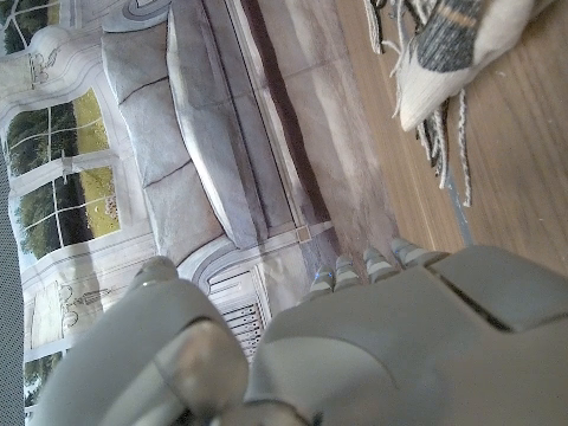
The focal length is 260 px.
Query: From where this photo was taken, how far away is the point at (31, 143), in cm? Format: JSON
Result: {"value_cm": 64.9}
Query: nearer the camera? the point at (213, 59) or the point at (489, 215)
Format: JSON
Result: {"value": "point at (489, 215)"}
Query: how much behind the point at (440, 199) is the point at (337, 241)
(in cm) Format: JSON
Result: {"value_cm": 21.9}
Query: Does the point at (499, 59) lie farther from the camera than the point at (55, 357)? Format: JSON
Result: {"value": false}
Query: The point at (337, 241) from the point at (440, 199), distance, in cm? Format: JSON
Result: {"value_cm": 23.8}
